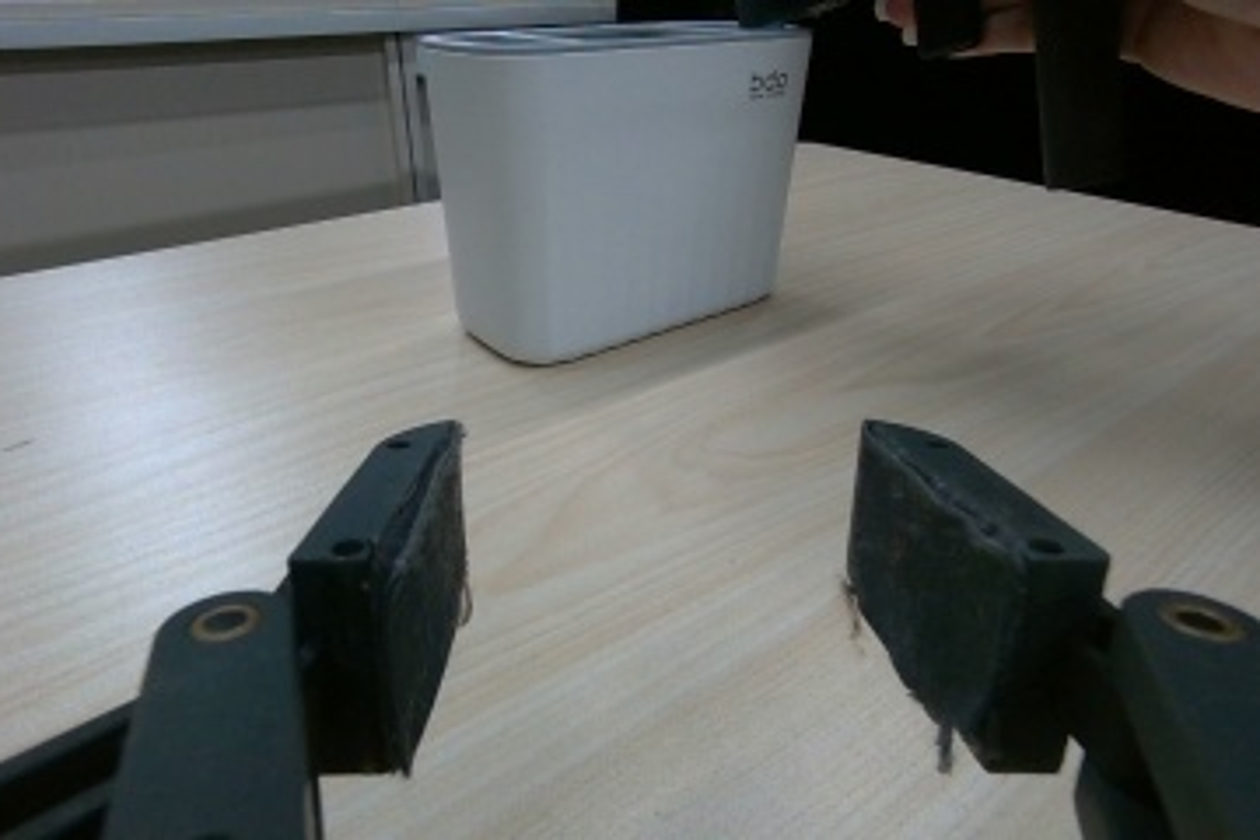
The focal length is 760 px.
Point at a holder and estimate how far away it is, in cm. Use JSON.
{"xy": [610, 173], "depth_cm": 26.5}
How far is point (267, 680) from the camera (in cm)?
6.0
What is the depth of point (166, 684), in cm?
6.0
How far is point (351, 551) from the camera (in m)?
0.071
